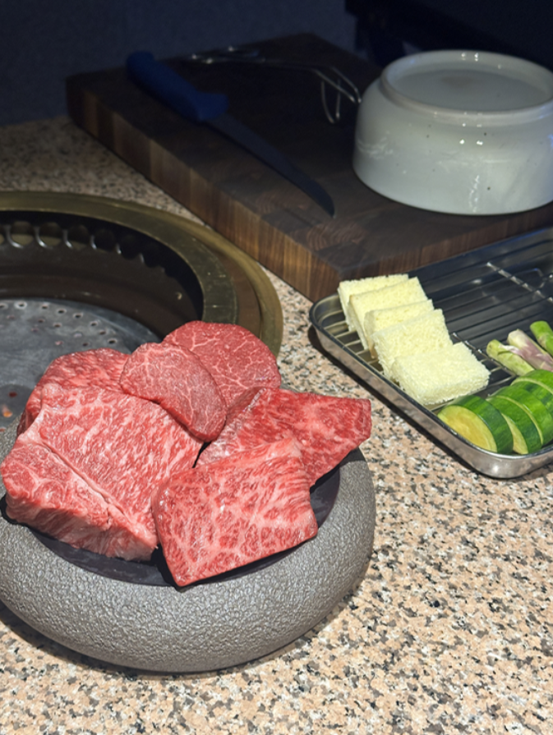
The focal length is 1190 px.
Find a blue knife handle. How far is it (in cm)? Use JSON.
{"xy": [174, 89], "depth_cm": 114.1}
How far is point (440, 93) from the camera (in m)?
1.015
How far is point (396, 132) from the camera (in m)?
0.997
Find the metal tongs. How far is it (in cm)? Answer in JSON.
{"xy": [315, 69], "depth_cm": 118.2}
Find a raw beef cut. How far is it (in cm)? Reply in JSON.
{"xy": [301, 423], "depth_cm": 72.6}
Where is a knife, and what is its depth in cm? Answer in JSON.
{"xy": [217, 120], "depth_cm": 111.9}
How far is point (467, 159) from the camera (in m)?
0.984
